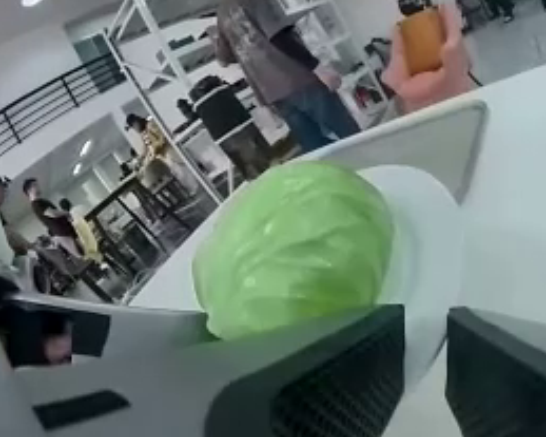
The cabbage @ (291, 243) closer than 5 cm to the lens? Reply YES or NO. NO
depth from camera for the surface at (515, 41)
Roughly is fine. 253 cm
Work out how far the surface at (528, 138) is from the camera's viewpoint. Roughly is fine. 23 cm
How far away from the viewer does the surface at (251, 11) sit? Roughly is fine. 142 cm
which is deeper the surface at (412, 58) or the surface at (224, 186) The surface at (224, 186)
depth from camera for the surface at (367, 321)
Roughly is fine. 10 cm
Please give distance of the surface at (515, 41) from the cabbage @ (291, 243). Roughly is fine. 412 cm
